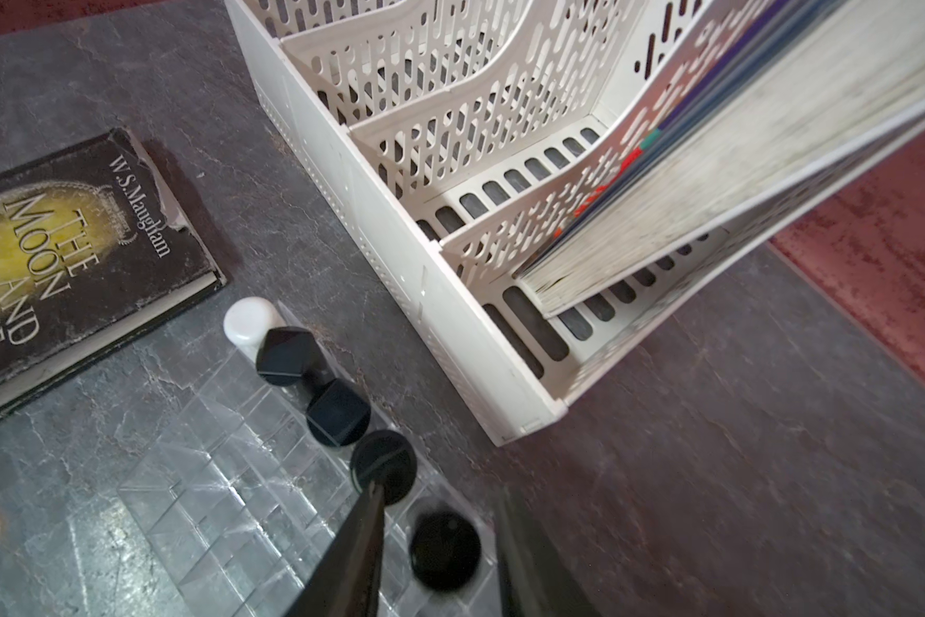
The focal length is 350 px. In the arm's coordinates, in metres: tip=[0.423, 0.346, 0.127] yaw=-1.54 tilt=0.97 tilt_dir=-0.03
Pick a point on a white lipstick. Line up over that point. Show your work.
White lipstick: pixel (251, 322)
Spot straight below the gripper: (419, 512)
Gap right in the picture ≈ -0.065 m
Gap up in the picture ≈ 0.055 m
Picture right, in the arm's axes = (cos(yaw), sin(yaw)) = (cos(-1.54), sin(-1.54)) = (0.031, -1.000)
Picture up, in the arm's axes = (-sin(yaw), cos(yaw)) = (1.000, 0.031)
Move = gap right × picture right + gap up × picture up = -0.065 × (0.031, -1.000) + 0.055 × (1.000, 0.031) = (0.053, 0.067) m
New position = tip + move = (0.423, 0.346) + (0.053, 0.067) = (0.476, 0.413) m
Length of the move = √(0.053² + 0.067²) = 0.085 m
Lined up already (within 0.02 m)? 0.085 ≥ 0.02, so no
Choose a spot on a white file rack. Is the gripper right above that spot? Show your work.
White file rack: pixel (428, 304)
Spot straight below the gripper: (419, 512)
Gap right in the picture ≈ 0.000 m
Gap up in the picture ≈ 0.090 m
Picture right, in the arm's axes = (cos(yaw), sin(yaw)) = (cos(-1.54), sin(-1.54)) = (0.031, -1.000)
Picture up, in the arm's axes = (-sin(yaw), cos(yaw)) = (1.000, 0.031)
Move = gap right × picture right + gap up × picture up = 0.000 × (0.031, -1.000) + 0.090 × (1.000, 0.031) = (0.090, 0.003) m
New position = tip + move = (0.423, 0.346) + (0.090, 0.003) = (0.513, 0.349) m
Length of the move = √(0.090² + 0.003²) = 0.090 m
Lined up (within 0.02 m)? 0.090 ≥ 0.02, so no
